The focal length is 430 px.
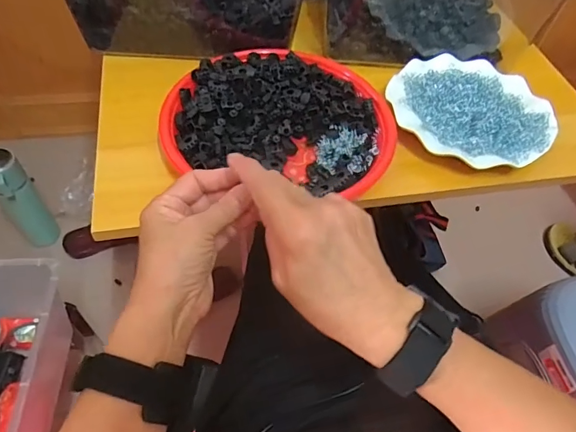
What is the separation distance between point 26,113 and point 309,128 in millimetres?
972

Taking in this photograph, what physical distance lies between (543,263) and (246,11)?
1.05m

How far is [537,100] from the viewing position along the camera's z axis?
511mm

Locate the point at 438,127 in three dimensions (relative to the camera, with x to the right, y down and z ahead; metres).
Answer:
(0.167, -0.099, 0.484)

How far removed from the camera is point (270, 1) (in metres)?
0.52

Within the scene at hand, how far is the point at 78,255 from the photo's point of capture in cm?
94.0

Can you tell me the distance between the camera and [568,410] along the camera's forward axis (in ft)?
0.85

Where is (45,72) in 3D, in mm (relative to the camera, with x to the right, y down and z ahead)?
(-614, -363, 1099)

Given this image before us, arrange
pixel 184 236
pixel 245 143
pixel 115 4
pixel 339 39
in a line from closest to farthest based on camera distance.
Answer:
pixel 184 236 → pixel 245 143 → pixel 115 4 → pixel 339 39

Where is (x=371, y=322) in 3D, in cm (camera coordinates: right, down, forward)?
(5.2, 6.6, 26.8)

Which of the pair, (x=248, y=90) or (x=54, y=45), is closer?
(x=248, y=90)

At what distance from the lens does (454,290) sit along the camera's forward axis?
1.28m

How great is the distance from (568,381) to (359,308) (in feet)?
1.58

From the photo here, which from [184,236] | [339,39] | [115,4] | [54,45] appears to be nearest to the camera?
[184,236]

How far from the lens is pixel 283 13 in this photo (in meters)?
0.50

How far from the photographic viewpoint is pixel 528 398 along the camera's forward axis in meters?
0.26

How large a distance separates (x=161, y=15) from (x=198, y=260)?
14.08 inches

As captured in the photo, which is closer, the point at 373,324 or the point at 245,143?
the point at 373,324

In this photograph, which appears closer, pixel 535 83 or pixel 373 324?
pixel 373 324

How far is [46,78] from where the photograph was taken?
1.11 meters

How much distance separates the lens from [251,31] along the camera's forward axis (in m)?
0.52

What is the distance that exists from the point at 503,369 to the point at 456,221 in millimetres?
1065

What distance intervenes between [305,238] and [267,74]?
279mm
